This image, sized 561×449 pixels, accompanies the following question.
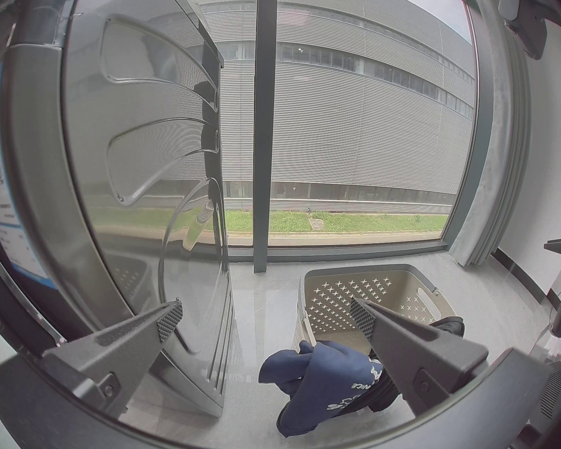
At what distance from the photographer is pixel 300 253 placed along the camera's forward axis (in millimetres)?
1007

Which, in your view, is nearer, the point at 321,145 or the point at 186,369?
the point at 186,369

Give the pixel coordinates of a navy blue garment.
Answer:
(320, 381)

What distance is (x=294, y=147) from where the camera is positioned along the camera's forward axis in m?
0.788

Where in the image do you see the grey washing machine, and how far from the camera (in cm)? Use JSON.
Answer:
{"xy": [139, 175], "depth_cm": 10.7}

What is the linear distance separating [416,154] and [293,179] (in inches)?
29.76

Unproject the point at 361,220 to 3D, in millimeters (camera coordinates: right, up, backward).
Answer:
(483, 18, -1037)

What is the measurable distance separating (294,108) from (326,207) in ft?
1.732

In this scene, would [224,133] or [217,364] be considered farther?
[224,133]

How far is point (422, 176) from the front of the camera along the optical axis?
943 millimetres

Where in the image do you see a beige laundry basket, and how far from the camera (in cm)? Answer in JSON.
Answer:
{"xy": [373, 285], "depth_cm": 50.9}

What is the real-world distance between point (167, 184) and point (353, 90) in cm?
91.0

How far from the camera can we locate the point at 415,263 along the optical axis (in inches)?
40.71

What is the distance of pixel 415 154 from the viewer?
0.868m

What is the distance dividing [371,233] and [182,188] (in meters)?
1.150

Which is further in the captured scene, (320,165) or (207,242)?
(320,165)

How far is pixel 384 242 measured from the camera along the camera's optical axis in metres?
1.149

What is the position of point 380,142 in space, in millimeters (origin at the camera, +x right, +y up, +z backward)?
(530, 413, -818)

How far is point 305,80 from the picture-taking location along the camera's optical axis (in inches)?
25.25

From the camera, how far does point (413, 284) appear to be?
0.466 metres
